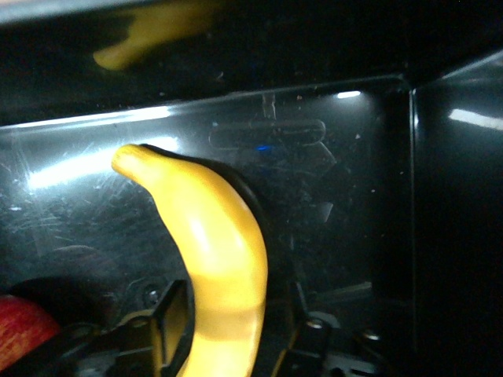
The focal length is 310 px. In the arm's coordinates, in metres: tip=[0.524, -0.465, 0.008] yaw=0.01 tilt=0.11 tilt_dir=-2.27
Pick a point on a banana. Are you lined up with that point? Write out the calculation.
Banana: pixel (212, 225)
Spot straight below the gripper: (234, 306)
Error right in the picture ≈ -0.004 m
Error up in the picture ≈ 0.053 m
Picture right, in the arm's axes = (cos(yaw), sin(yaw)) = (cos(0.01), sin(0.01)) = (1.000, 0.010)
Picture up, in the arm's axes = (-sin(yaw), cos(yaw)) = (-0.010, 1.000)
Move = error right × picture right + error up × picture up = -0.004 × (1.000, 0.010) + 0.053 × (-0.010, 1.000) = (-0.005, 0.053) m
Target = tip + move = (0.524, -0.465) + (-0.005, 0.053) = (0.519, -0.412) m
Distance to move = √((-0.005)² + 0.053²) = 0.053 m
Lined up (within 0.02 m)? 0.053 ≥ 0.02, so no
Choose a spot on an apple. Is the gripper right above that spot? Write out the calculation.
Apple: pixel (27, 326)
Spot straight below the gripper: (234, 306)
Error right in the picture ≈ -0.105 m
Error up in the picture ≈ -0.003 m
Picture right, in the arm's axes = (cos(yaw), sin(yaw)) = (cos(0.01), sin(0.01)) = (1.000, 0.010)
Picture up, in the arm's axes = (-sin(yaw), cos(yaw)) = (-0.010, 1.000)
Move = error right × picture right + error up × picture up = -0.105 × (1.000, 0.010) + (-0.003) × (-0.010, 1.000) = (-0.105, -0.004) m
Target = tip + move = (0.524, -0.465) + (-0.105, -0.004) = (0.419, -0.469) m
Distance to move = √((-0.105)² + (-0.004)²) = 0.105 m
Lined up (within 0.02 m)? 0.105 ≥ 0.02, so no
